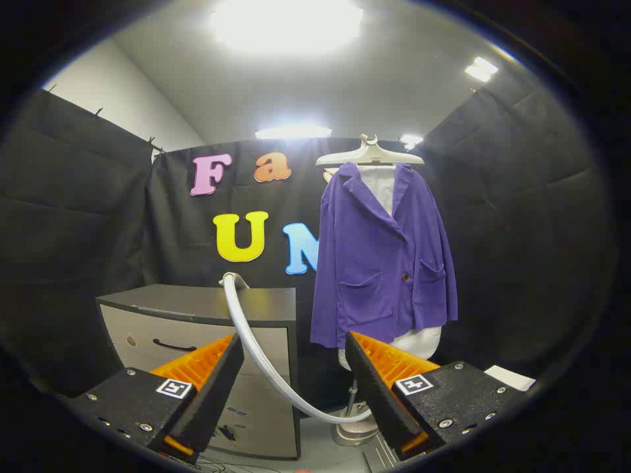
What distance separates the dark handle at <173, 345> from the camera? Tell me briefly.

About 13 inches.

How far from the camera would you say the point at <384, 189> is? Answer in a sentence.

It's about 25 inches away.

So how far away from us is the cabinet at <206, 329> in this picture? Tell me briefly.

Maybe 13 inches.

